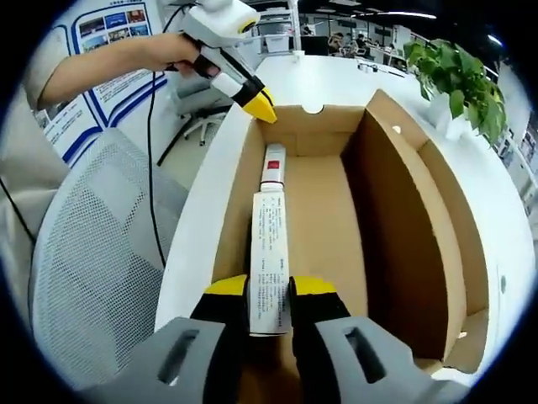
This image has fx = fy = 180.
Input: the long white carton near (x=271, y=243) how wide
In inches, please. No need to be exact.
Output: Looks like 1 in.
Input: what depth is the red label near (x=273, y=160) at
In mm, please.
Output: 231 mm or so.
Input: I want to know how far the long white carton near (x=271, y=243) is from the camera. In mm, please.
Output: Looks like 127 mm.
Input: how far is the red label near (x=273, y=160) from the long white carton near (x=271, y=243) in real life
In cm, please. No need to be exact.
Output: Approximately 13 cm.
